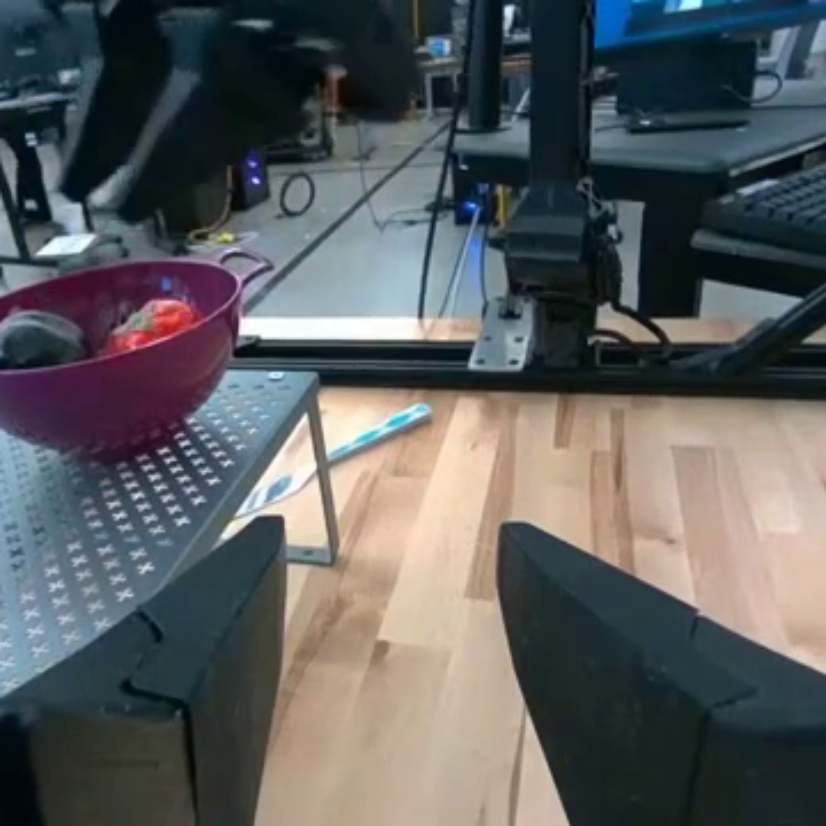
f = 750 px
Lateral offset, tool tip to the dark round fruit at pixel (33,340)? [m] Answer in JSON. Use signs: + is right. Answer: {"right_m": -0.151}
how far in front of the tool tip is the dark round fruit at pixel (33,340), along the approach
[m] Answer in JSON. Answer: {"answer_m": 0.250}
